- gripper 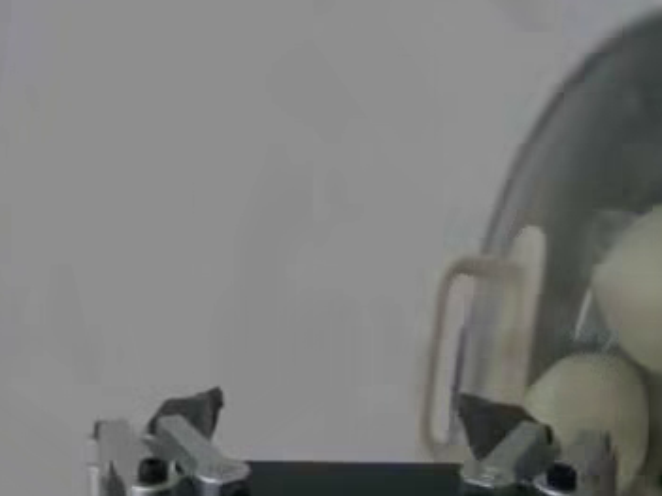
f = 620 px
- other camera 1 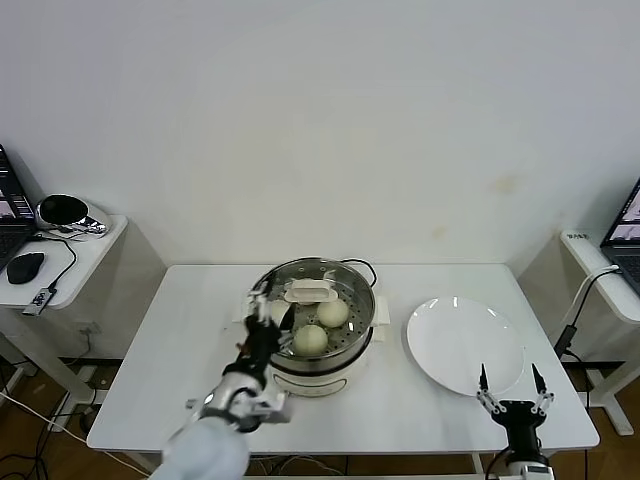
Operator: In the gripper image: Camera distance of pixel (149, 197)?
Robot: Looks like 606 mm.
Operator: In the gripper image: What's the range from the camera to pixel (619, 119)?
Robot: 314 mm from the camera.
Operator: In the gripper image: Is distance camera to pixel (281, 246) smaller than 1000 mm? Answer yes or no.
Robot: Yes.
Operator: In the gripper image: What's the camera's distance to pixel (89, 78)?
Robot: 611 mm from the camera.
